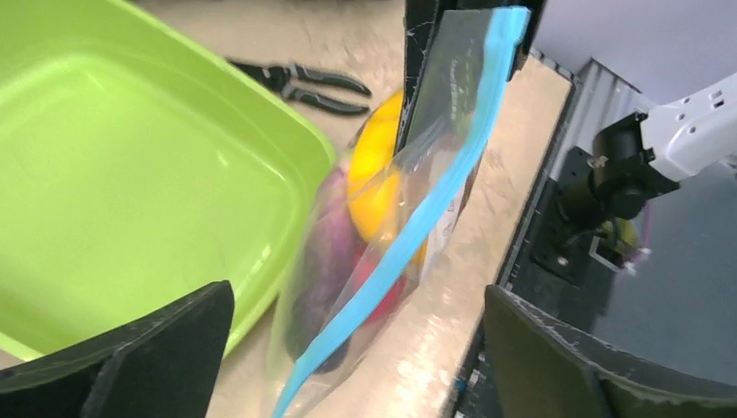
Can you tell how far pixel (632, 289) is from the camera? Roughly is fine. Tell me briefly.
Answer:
Maybe 0.53 metres.
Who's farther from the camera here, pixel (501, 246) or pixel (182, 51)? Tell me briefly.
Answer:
Pixel (501, 246) is further.
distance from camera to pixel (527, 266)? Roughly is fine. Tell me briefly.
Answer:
The depth is 0.50 metres.
